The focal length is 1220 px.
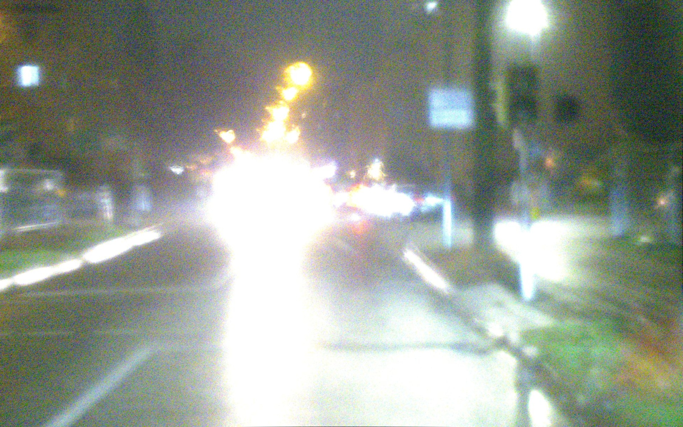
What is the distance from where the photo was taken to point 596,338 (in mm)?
10654

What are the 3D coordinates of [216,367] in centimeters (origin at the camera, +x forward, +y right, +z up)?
(998, -101, -129)

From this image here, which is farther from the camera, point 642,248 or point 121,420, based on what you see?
point 642,248

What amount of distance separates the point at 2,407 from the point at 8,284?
10763mm

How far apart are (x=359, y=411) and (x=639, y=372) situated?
6.40 feet

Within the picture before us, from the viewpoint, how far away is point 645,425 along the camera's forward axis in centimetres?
729

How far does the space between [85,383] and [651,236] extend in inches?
701

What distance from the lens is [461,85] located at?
25.1m

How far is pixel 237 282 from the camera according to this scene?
18.2 m

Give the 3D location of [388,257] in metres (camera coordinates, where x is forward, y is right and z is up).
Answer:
(25.25, 1.02, -0.99)

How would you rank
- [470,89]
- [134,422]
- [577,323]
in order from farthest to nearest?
[470,89] → [577,323] → [134,422]

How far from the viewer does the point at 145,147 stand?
37403mm

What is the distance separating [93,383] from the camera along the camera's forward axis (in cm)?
917

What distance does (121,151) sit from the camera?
37569 mm

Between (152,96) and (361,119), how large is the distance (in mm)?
52657

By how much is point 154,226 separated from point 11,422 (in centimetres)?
2989

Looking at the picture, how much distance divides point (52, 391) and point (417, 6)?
57.0ft

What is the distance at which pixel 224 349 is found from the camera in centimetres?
1145

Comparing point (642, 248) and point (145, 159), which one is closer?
point (642, 248)

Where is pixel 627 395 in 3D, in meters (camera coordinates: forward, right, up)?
(8.07, 1.91, -1.22)

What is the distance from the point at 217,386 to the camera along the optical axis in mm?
9072

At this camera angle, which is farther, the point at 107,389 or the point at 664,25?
the point at 107,389

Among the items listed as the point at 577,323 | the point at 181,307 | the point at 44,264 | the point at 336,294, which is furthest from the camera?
the point at 44,264
